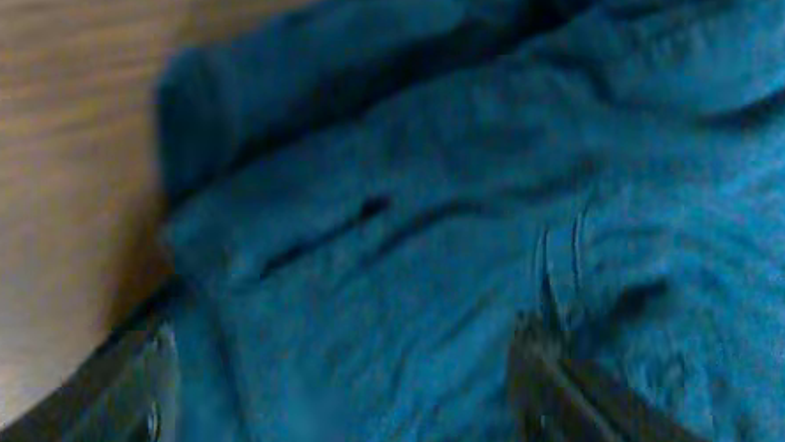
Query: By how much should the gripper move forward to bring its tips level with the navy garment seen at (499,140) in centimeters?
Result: 10.7 centimetres
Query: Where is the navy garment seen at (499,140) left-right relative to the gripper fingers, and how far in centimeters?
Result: right 5.3 centimetres
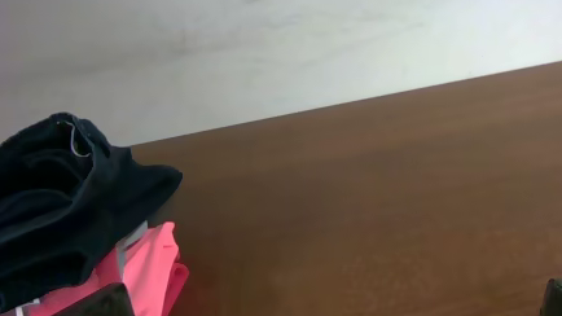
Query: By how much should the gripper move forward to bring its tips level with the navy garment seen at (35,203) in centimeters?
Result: 11.6 centimetres
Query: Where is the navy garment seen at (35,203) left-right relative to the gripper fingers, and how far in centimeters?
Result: left 16.1 centimetres
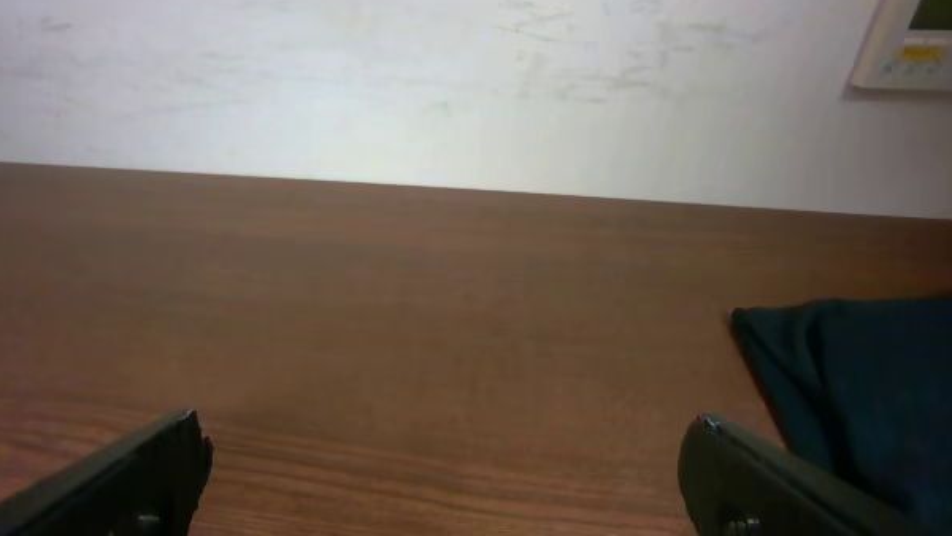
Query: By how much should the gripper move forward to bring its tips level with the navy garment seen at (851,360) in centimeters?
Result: 21.5 centimetres
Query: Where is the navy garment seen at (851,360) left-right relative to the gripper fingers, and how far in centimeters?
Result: right 27.7 centimetres
